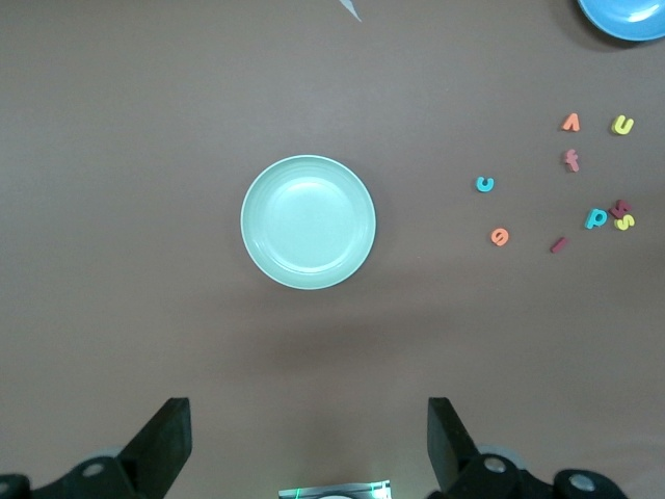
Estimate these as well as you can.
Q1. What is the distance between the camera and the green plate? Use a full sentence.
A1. The green plate has a depth from the camera of 60.6cm.

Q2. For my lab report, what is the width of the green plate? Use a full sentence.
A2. The physical width of the green plate comes out to 19.9cm.

